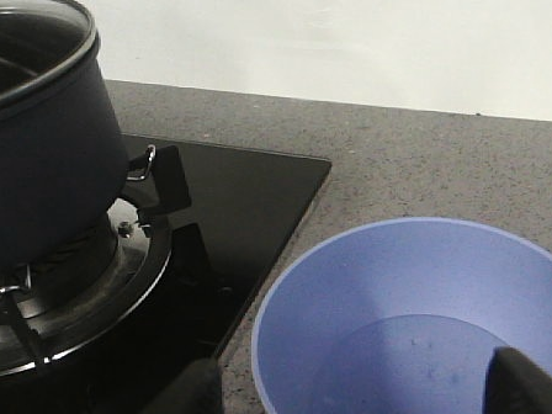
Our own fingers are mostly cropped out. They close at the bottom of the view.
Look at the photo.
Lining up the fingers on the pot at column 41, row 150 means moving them 14.4 cm left and 0.8 cm up.
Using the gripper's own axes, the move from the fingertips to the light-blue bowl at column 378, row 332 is 1.4 cm right, 9.1 cm down and 18.3 cm forward.
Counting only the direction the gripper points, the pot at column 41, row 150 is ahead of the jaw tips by 18.0 cm.
